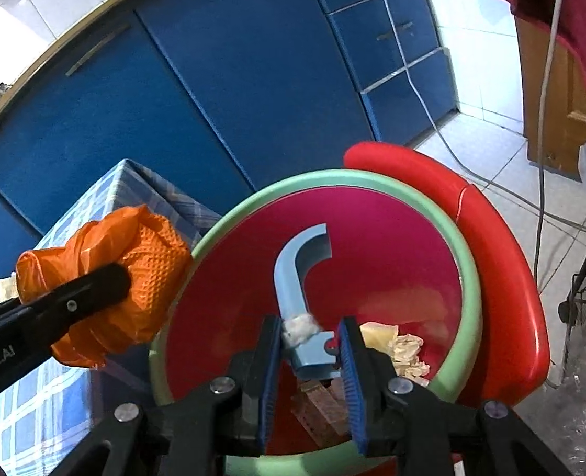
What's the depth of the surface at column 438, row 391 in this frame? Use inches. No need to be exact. about 5 in
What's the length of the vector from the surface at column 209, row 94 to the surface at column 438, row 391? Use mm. about 670 mm
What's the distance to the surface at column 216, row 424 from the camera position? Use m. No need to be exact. about 0.07 m
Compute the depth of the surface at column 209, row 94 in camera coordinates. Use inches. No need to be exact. about 24 in
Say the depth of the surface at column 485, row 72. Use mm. about 776 mm
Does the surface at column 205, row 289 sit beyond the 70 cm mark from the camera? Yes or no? no
